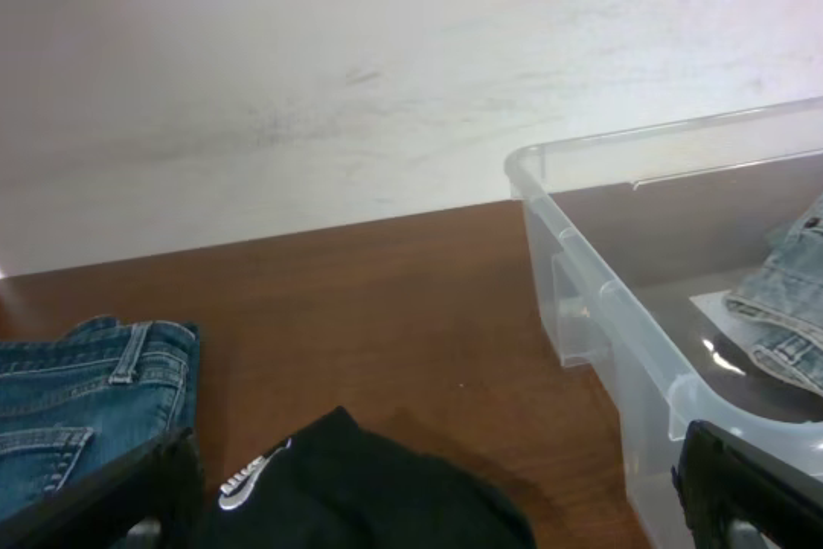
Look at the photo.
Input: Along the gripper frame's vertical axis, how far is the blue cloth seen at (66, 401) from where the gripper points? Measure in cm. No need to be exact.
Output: Down 15 cm
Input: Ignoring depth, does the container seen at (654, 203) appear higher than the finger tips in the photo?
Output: Yes
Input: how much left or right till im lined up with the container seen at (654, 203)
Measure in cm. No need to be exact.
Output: Right 15 cm
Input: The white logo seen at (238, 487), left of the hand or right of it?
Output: Left
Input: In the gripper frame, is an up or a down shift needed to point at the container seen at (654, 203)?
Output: Down
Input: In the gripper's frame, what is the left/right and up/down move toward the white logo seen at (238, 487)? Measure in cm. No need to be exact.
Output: Left 10 cm, then down 12 cm
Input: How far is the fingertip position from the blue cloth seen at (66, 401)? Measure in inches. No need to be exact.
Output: 14 in
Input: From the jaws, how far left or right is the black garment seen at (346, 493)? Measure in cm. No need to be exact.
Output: Left 5 cm
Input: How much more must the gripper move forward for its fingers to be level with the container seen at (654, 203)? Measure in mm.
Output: 280 mm
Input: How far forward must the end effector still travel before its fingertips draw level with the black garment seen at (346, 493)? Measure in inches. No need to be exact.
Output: 4 in
